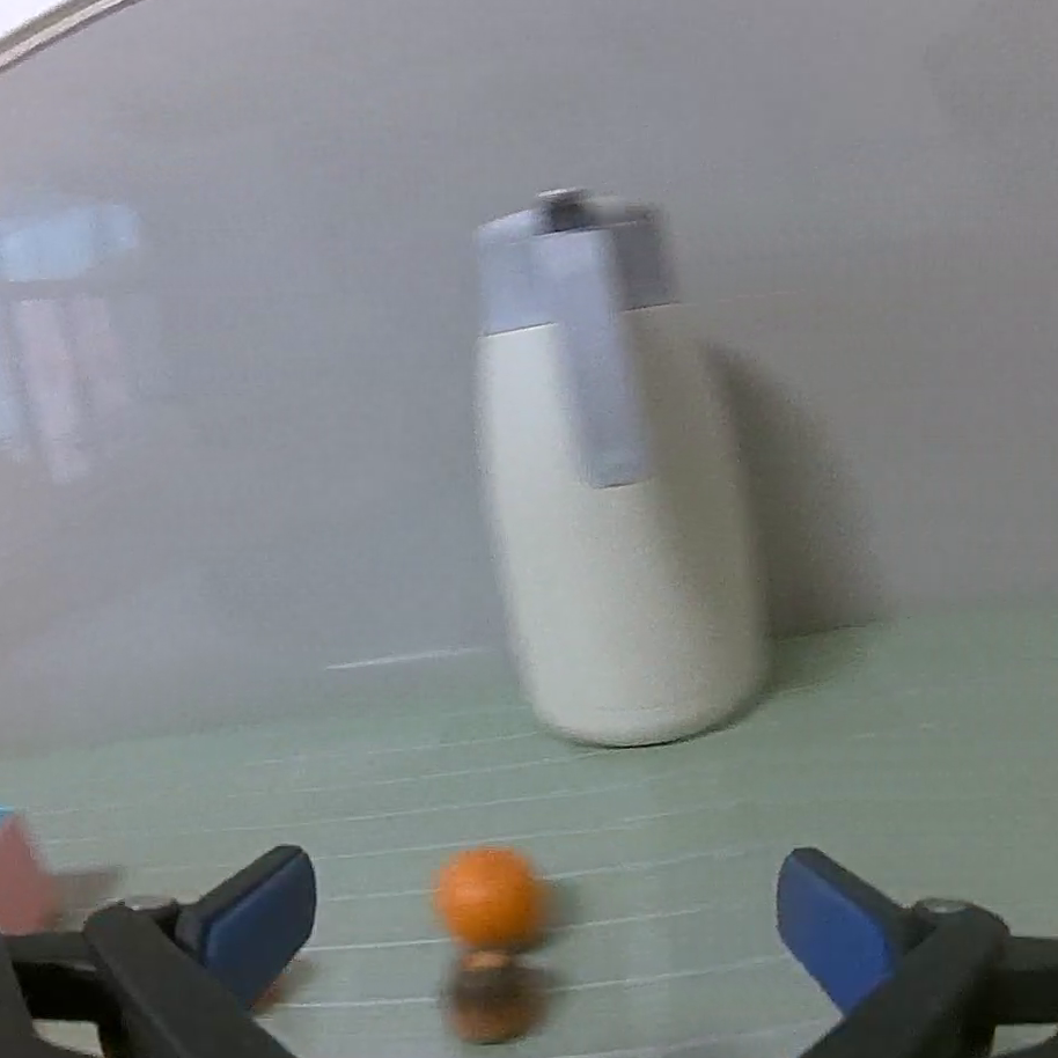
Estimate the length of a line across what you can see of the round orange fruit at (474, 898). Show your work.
Physical size ≈ 3.8 cm
Opposite edges: (434, 898), (544, 898)
Size in pixels = 544 − 434 = 110 px
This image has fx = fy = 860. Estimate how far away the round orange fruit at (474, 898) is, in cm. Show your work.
Depth = focal length × physical size ÷ size in pixels = 860 × 3.8 ÷ 110 = 29.7 cm
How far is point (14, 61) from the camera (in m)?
0.420
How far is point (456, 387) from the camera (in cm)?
48.6
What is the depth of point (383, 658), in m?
0.549
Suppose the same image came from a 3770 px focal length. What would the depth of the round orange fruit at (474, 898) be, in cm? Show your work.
Depth = focal length × physical size ÷ size in pixels = 3770 × 3.8 ÷ 110 = 130.2 cm
